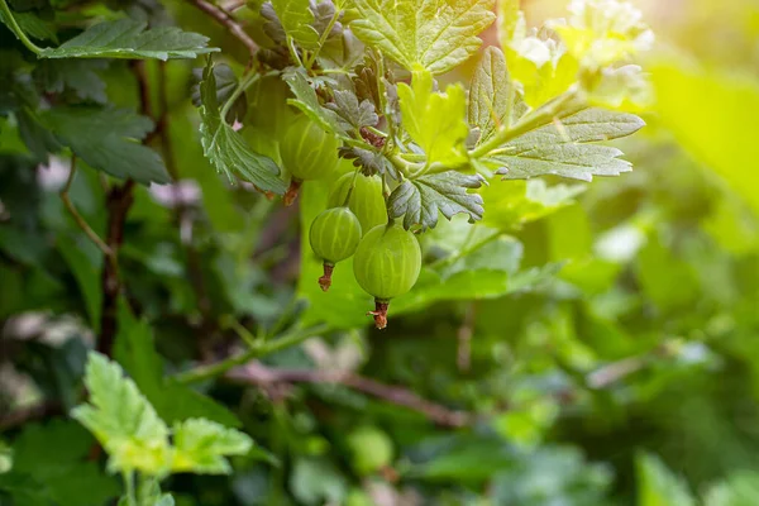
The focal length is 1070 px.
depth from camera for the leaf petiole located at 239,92 The camera is 25.1 centimeters from the leaf petiole located at 239,92.
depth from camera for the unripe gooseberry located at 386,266 The camera is 22.9 centimeters from the unripe gooseberry located at 386,266.
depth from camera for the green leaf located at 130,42 The camera is 24.1 centimeters from the green leaf located at 130,42.
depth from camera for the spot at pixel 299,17 The camera is 23.2 centimeters from the spot at pixel 299,17.
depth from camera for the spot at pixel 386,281 The camera is 23.1 centimeters from the spot at pixel 386,281.
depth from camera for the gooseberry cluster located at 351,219 The camera is 23.3 centimeters from the gooseberry cluster located at 351,219.
